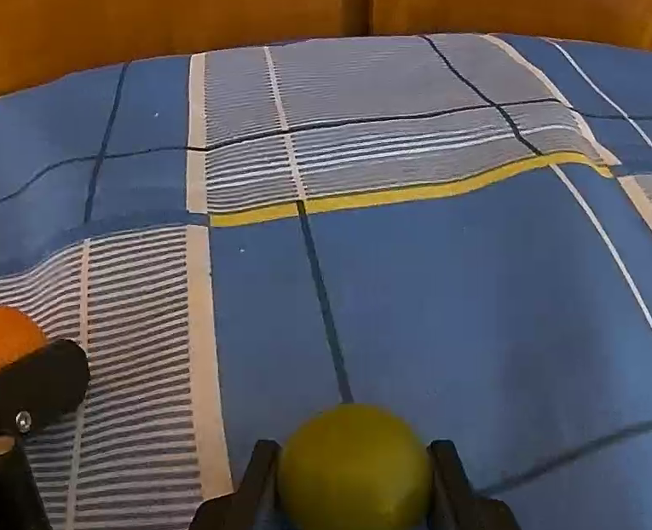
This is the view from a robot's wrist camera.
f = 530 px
How far is the spot at (545, 296) from where the picture was taken? -> about 14.8cm
Say the depth of the spot at (608, 247). -> about 16.1cm
Estimate depth: the spot at (389, 84). -> about 24.5cm
The spot at (327, 441) is it farther from camera than the spot at (298, 90)? -> no
